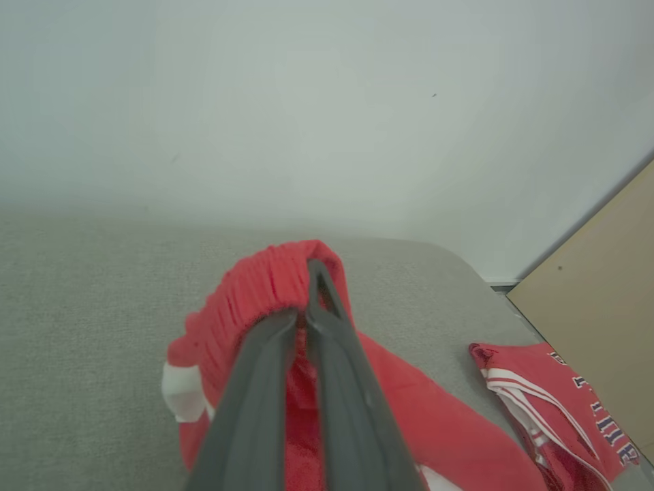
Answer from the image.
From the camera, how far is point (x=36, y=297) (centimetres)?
21.2 cm.
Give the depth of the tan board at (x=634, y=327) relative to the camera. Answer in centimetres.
94.9 cm.
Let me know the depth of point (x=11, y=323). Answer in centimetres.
19.0 cm.
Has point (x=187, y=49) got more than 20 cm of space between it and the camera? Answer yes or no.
Yes.
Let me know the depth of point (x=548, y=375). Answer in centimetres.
38.7 cm.
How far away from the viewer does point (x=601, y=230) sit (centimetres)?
108.3 cm.
